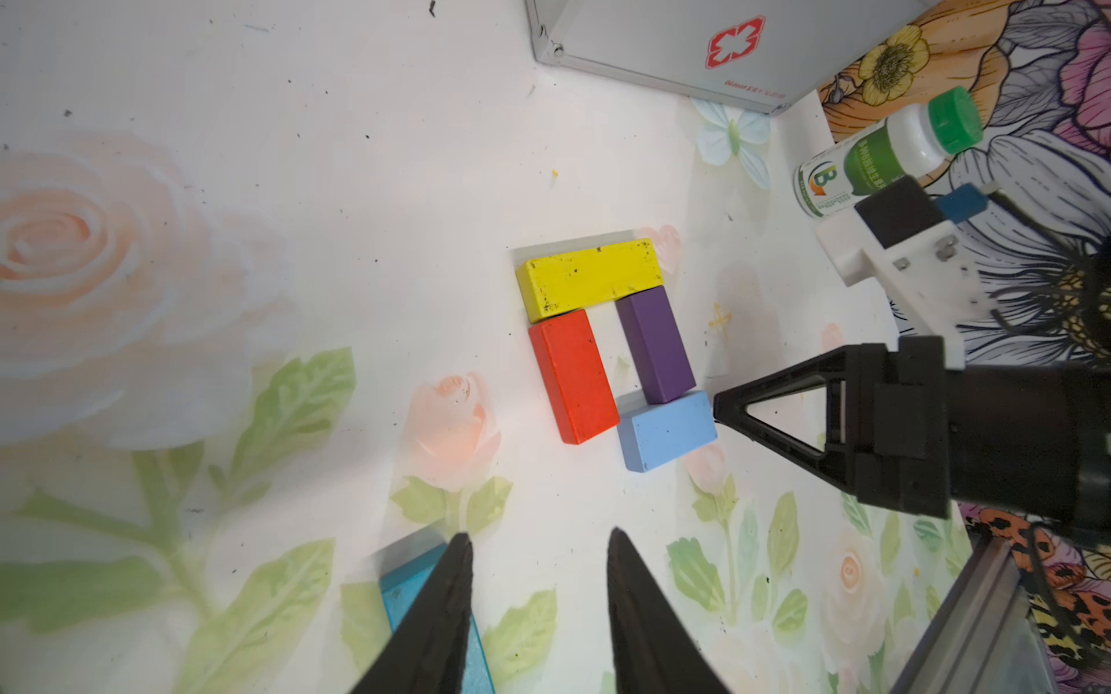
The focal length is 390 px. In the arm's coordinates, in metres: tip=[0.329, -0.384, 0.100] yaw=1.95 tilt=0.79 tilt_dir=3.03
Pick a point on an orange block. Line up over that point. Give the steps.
Orange block: pixel (565, 345)
Where the gripper would land: (455, 496)
Error right in the image ≈ 0.049 m
Error up in the image ≈ 0.067 m
Image right, in the arm's axes = (cos(yaw), sin(yaw)) = (cos(1.95), sin(1.95)) = (-0.370, 0.929)
Image up, in the arm's axes = (-sin(yaw), cos(yaw)) = (-0.929, -0.370)
Move = error right × image right + error up × image up = 0.049 × (-0.370, 0.929) + 0.067 × (-0.929, -0.370) = (-0.080, 0.021) m
Target = tip + move = (0.329, -0.384) + (-0.080, 0.021) = (0.249, -0.363) m
Distance to move = √((-0.080)² + 0.021²) = 0.083 m
Lined up to begin with (within 0.02 m)? 0.083 ≥ 0.02, so no
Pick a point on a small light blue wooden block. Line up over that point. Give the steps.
Small light blue wooden block: pixel (661, 432)
Where the gripper would land: (455, 496)
Error right in the image ≈ 0.110 m
Error up in the image ≈ 0.026 m
Image right, in the arm's axes = (cos(yaw), sin(yaw)) = (cos(1.95), sin(1.95)) = (-0.370, 0.929)
Image up, in the arm's axes = (-sin(yaw), cos(yaw)) = (-0.929, -0.370)
Move = error right × image right + error up × image up = 0.110 × (-0.370, 0.929) + 0.026 × (-0.929, -0.370) = (-0.065, 0.093) m
Target = tip + move = (0.329, -0.384) + (-0.065, 0.093) = (0.264, -0.291) m
Distance to move = √((-0.065)² + 0.093²) = 0.113 m
Lined up to begin with (within 0.02 m)? 0.113 ≥ 0.02, so no
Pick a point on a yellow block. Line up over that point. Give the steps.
Yellow block: pixel (565, 283)
Where the gripper would land: (455, 496)
Error right in the image ≈ 0.050 m
Error up in the image ≈ 0.098 m
Image right, in the arm's axes = (cos(yaw), sin(yaw)) = (cos(1.95), sin(1.95)) = (-0.370, 0.929)
Image up, in the arm's axes = (-sin(yaw), cos(yaw)) = (-0.929, -0.370)
Move = error right × image right + error up × image up = 0.050 × (-0.370, 0.929) + 0.098 × (-0.929, -0.370) = (-0.110, 0.010) m
Target = tip + move = (0.329, -0.384) + (-0.110, 0.010) = (0.219, -0.374) m
Distance to move = √((-0.110)² + 0.010²) = 0.110 m
Lined up to begin with (within 0.02 m)? 0.110 ≥ 0.02, so no
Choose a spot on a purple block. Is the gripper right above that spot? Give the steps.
Purple block: pixel (646, 314)
Where the gripper would land: (455, 496)
Error right in the image ≈ 0.103 m
Error up in the image ≈ 0.088 m
Image right, in the arm's axes = (cos(yaw), sin(yaw)) = (cos(1.95), sin(1.95)) = (-0.370, 0.929)
Image up, in the arm's axes = (-sin(yaw), cos(yaw)) = (-0.929, -0.370)
Move = error right × image right + error up × image up = 0.103 × (-0.370, 0.929) + 0.088 × (-0.929, -0.370) = (-0.120, 0.063) m
Target = tip + move = (0.329, -0.384) + (-0.120, 0.063) = (0.209, -0.321) m
Distance to move = √((-0.120)² + 0.063²) = 0.136 m
Lined up (within 0.02 m)? 0.136 ≥ 0.02, so no
